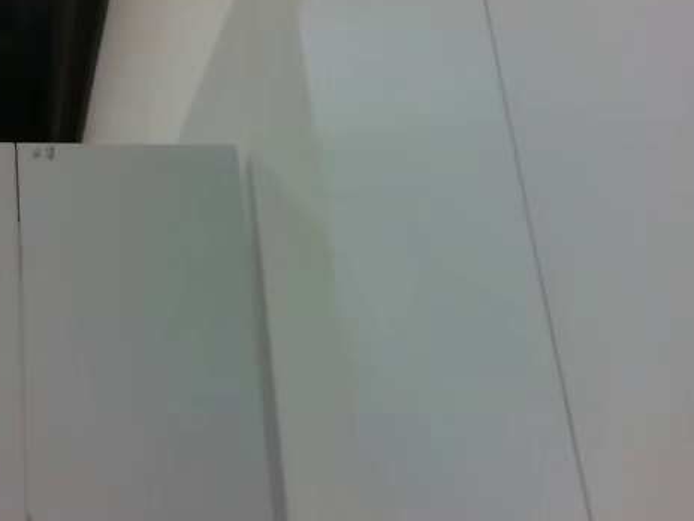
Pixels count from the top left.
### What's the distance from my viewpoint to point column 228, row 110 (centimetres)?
143.9

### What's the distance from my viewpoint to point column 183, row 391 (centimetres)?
131.9

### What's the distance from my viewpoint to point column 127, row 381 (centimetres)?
131.1

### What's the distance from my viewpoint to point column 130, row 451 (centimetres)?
128.3

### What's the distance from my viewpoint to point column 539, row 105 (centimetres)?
60.9

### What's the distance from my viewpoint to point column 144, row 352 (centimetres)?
132.7

